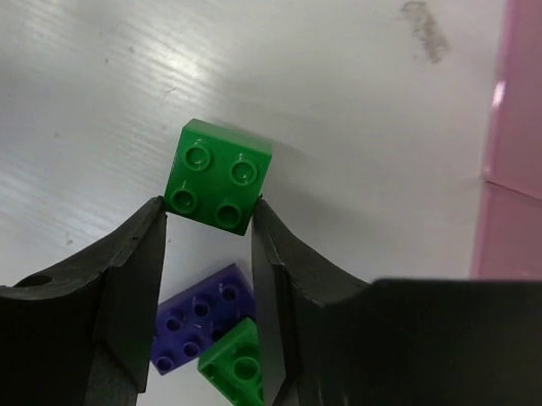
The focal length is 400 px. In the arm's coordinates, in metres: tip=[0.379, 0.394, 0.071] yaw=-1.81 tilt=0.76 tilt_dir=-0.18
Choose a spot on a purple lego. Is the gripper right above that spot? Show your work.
Purple lego: pixel (197, 316)
Spot straight below the gripper: (208, 209)
Error right in the image ≈ -0.008 m
Error up in the image ≈ -0.063 m
Image right, in the arm's axes = (cos(yaw), sin(yaw)) = (cos(-1.81), sin(-1.81)) = (-0.237, -0.972)
Image up, in the arm's axes = (-sin(yaw), cos(yaw)) = (0.972, -0.237)
Move = error right × image right + error up × image up = -0.008 × (-0.237, -0.972) + (-0.063) × (0.972, -0.237) = (-0.059, 0.023) m
Goal = tip + move = (0.379, 0.394) + (-0.059, 0.023) = (0.320, 0.417) m
Distance to move = √((-0.059)² + 0.023²) = 0.063 m
Lined up (within 0.02 m)? 0.063 ≥ 0.02, so no
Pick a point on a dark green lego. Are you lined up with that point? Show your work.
Dark green lego: pixel (220, 166)
Spot straight below the gripper: (208, 209)
Error right in the image ≈ 0.005 m
Error up in the image ≈ 0.018 m
Image right, in the arm's axes = (cos(yaw), sin(yaw)) = (cos(-1.81), sin(-1.81)) = (-0.237, -0.972)
Image up, in the arm's axes = (-sin(yaw), cos(yaw)) = (0.972, -0.237)
Move = error right × image right + error up × image up = 0.005 × (-0.237, -0.972) + 0.018 × (0.972, -0.237) = (0.016, -0.009) m
Goal = tip + move = (0.379, 0.394) + (0.016, -0.009) = (0.395, 0.385) m
Distance to move = √(0.016² + (-0.009)²) = 0.018 m
Lined up (within 0.02 m)? 0.018 < 0.02, so yes
